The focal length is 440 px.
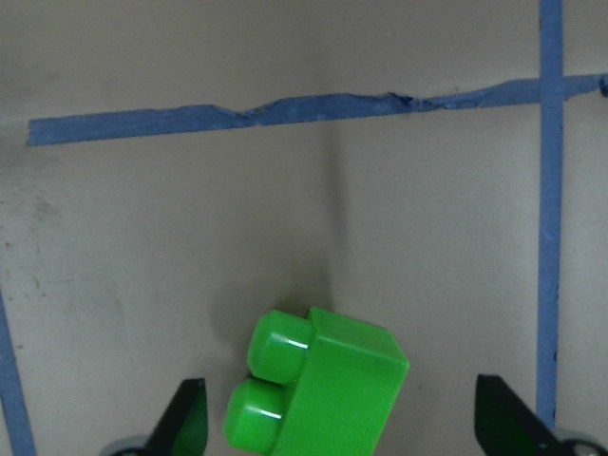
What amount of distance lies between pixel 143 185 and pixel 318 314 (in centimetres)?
8.8

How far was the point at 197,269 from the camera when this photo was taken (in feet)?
0.61

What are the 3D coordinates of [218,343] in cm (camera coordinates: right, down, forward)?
(-3.8, 5.0, 19.3)

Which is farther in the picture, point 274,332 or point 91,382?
point 91,382

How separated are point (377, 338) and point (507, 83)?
0.386ft

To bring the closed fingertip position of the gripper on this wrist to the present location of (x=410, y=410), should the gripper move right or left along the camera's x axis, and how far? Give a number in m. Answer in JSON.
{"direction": "right", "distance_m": 0.037}

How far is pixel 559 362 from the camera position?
20.7cm

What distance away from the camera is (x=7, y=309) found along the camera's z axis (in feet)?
0.60

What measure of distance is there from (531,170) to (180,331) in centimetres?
16.6

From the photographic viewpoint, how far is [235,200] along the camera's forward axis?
0.598 ft

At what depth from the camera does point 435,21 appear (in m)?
0.17

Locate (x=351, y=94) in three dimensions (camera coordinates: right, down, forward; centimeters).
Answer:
(1.8, -5.4, 17.8)

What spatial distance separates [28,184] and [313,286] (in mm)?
122

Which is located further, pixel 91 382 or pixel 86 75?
pixel 91 382

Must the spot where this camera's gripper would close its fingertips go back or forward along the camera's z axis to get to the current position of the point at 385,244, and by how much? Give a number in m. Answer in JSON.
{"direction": "forward", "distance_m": 0.030}

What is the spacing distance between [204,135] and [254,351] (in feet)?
0.29

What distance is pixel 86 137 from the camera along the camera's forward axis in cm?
17.3

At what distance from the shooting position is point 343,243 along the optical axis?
0.19 metres

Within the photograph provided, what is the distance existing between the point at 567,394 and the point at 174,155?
0.692 feet

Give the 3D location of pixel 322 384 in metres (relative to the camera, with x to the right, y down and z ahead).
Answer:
(0.006, 0.058, 0.164)

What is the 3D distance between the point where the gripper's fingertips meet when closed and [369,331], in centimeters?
3.3

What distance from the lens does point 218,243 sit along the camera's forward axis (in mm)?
185

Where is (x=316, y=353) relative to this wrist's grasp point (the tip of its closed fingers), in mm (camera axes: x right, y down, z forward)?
(-8, -11, 2)

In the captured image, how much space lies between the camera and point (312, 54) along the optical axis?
17.4cm
